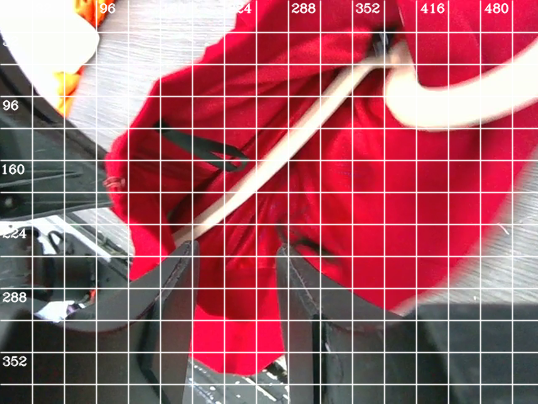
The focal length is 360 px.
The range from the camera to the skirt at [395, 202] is 27.7 cm.
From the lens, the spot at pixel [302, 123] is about 25.6 cm away.
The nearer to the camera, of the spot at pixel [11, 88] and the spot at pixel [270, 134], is the spot at pixel [11, 88].
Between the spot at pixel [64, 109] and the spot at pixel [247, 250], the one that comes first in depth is the spot at pixel [247, 250].
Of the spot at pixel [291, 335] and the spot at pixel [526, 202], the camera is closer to the spot at pixel [291, 335].
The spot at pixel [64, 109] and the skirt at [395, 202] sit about 60.9 cm from each other.
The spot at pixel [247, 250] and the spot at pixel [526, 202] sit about 20.2 cm from each other.
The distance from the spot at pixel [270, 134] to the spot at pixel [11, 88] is 15.7 cm.
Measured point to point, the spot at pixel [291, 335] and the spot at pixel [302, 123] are 18.2 cm apart.
